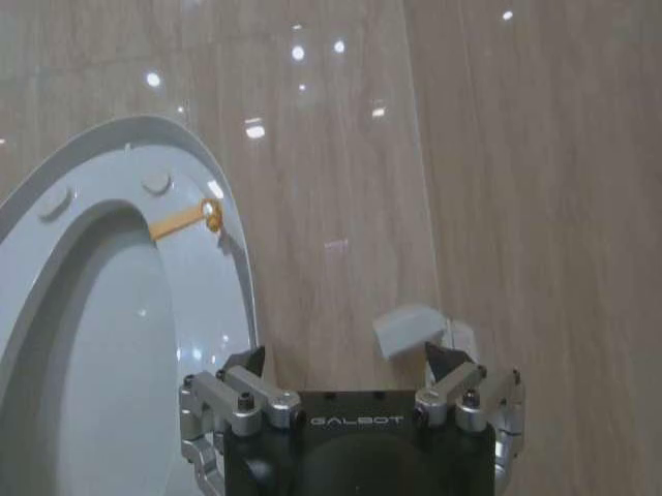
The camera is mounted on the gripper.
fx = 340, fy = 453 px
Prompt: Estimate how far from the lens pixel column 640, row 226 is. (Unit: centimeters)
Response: 24.0 centimeters

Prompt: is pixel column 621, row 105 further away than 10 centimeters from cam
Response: yes

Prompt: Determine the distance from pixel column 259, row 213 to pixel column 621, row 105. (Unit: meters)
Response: 0.564 meters

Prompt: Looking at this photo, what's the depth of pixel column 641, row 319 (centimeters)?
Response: 24.7 centimeters

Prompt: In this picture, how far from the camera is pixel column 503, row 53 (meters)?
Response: 0.394 meters

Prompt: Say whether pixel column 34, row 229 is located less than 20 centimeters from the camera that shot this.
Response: no

